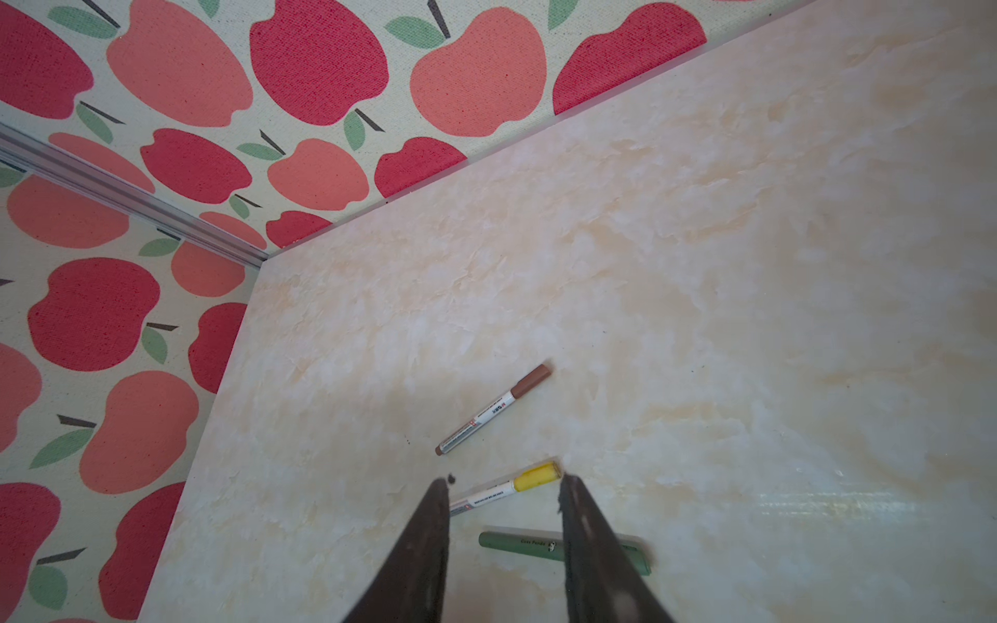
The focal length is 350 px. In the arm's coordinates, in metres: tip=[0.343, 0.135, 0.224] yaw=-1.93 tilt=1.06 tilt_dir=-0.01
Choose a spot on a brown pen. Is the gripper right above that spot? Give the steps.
Brown pen: pixel (488, 413)
Where the gripper would land: (649, 494)
Offset right in the image ≈ -0.134 m
Offset up in the image ≈ 0.066 m
Image right, in the arm's axes = (cos(yaw), sin(yaw)) = (cos(-1.93), sin(-1.93)) = (-0.352, -0.936)
Image up, in the arm's axes = (-sin(yaw), cos(yaw)) = (0.936, -0.352)
Move = offset right · image right + offset up · image up = -0.134 · (-0.352, -0.936) + 0.066 · (0.936, -0.352) = (0.109, 0.102) m
Goal = tip + move = (0.343, 0.135) + (0.109, 0.102) = (0.452, 0.237) m
Length of the move = √(0.109² + 0.102²) = 0.149 m
Lined up (within 0.02 m)? 0.149 ≥ 0.02, so no
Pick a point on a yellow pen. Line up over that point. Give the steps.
Yellow pen: pixel (501, 488)
Where the gripper would land: (649, 494)
Offset right in the image ≈ -0.123 m
Offset up in the image ≈ 0.005 m
Image right, in the arm's axes = (cos(yaw), sin(yaw)) = (cos(-1.93), sin(-1.93)) = (-0.352, -0.936)
Image up, in the arm's axes = (-sin(yaw), cos(yaw)) = (0.936, -0.352)
Move = offset right · image right + offset up · image up = -0.123 · (-0.352, -0.936) + 0.005 · (0.936, -0.352) = (0.048, 0.113) m
Goal = tip + move = (0.343, 0.135) + (0.048, 0.113) = (0.391, 0.248) m
Length of the move = √(0.048² + 0.113²) = 0.123 m
Lined up to begin with (within 0.02 m)? 0.123 ≥ 0.02, so no
